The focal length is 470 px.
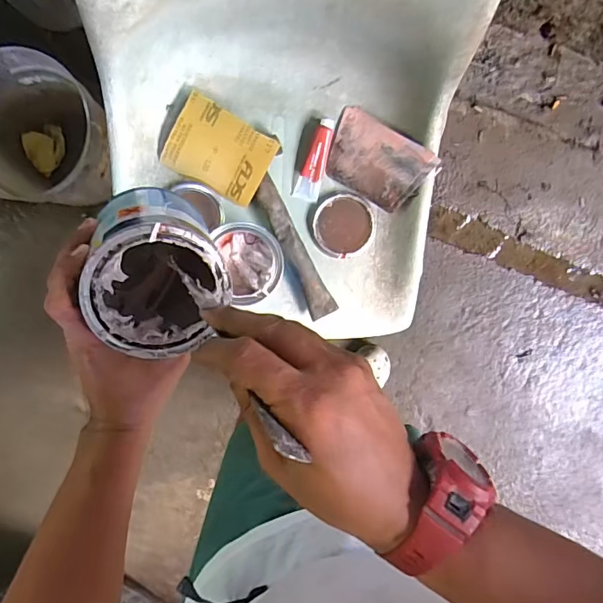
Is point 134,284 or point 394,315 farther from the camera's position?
point 394,315

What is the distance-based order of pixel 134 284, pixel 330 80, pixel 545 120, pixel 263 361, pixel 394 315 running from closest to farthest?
pixel 263 361 < pixel 134 284 < pixel 330 80 < pixel 394 315 < pixel 545 120

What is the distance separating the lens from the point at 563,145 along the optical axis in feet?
4.157

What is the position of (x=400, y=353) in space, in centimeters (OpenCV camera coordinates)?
(28.1, 14.7, 132.8)

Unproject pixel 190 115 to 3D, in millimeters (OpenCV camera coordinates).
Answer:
(-151, -253, 635)

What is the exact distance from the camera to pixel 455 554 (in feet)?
0.840

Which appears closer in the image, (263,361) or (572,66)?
(263,361)

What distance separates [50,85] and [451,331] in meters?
1.235

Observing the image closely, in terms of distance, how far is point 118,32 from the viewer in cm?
47.9

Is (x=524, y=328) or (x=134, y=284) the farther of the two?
(x=524, y=328)

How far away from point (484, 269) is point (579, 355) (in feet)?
1.220

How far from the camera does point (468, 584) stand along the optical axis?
0.834 feet

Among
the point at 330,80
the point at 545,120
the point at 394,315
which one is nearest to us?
the point at 330,80

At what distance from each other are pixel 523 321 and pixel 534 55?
28.97 inches

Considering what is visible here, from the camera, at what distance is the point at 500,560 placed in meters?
0.252

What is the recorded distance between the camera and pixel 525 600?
9.53 inches

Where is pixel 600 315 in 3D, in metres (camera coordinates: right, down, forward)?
(0.842, 0.038, 1.313)

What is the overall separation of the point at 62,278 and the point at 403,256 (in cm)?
50.1

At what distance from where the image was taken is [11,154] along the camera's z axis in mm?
1176

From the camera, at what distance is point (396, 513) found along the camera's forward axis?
25.6cm

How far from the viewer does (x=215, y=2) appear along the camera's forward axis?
0.507m

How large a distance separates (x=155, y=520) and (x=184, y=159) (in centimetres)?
114.3

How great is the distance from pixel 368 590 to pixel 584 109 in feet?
4.560
